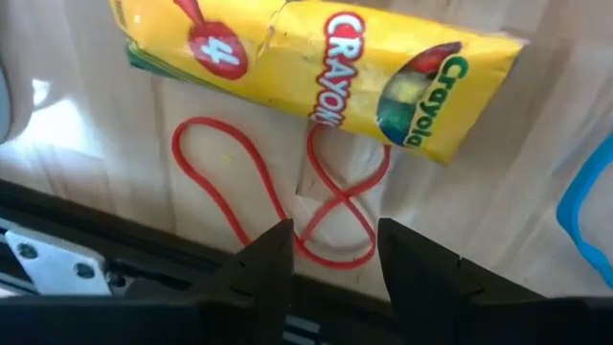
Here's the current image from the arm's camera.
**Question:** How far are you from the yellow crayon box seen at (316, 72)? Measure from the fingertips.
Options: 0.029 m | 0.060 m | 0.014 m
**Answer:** 0.060 m

